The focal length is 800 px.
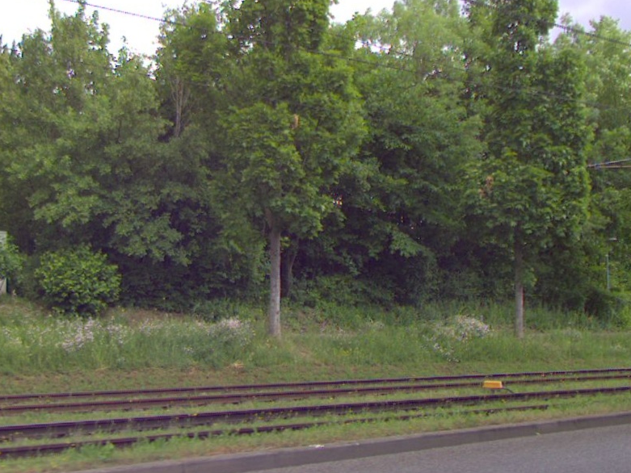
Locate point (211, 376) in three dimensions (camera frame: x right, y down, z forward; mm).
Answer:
(-2188, 2821, 16508)

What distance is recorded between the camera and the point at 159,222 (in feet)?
72.4

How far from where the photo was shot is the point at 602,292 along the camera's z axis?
3811cm

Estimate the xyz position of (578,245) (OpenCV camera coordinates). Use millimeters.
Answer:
(10945, 454, 36624)

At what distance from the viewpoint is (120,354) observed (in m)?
16.1

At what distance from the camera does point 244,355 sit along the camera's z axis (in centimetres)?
1798

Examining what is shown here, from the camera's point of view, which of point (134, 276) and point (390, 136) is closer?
point (134, 276)

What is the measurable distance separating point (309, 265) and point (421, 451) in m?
21.2

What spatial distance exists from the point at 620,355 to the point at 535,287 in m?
10.9

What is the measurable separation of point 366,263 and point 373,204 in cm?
326

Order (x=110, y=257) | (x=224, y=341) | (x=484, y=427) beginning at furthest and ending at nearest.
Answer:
(x=110, y=257)
(x=224, y=341)
(x=484, y=427)

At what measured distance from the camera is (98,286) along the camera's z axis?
21.3 metres

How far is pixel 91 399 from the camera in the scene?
12206 millimetres

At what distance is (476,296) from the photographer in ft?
113

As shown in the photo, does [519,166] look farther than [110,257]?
Yes

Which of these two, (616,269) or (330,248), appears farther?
(616,269)

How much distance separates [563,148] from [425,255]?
17.2 feet

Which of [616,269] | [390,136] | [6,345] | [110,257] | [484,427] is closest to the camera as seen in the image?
[484,427]

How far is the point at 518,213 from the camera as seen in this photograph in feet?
84.6

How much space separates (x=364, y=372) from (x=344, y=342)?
269 centimetres

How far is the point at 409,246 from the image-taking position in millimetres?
27690

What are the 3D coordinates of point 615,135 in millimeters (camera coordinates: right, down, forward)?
(13325, -4331, 39826)

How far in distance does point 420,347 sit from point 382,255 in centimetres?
924
